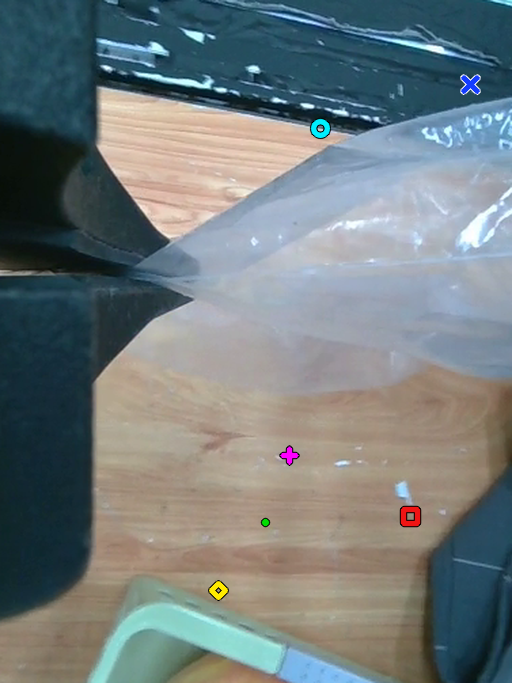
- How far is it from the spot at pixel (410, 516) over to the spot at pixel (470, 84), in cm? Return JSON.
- {"result_cm": 30.0}
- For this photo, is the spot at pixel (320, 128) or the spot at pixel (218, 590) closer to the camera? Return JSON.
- {"result": "spot at pixel (218, 590)"}
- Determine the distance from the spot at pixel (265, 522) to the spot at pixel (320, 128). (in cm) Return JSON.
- {"result_cm": 24.7}
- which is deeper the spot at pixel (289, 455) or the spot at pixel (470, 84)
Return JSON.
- {"result": "spot at pixel (470, 84)"}
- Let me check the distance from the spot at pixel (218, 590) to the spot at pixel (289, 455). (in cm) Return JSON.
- {"result_cm": 8.1}
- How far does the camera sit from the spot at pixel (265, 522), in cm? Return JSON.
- {"result_cm": 30.3}
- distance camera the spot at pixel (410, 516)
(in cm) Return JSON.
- {"result_cm": 32.2}
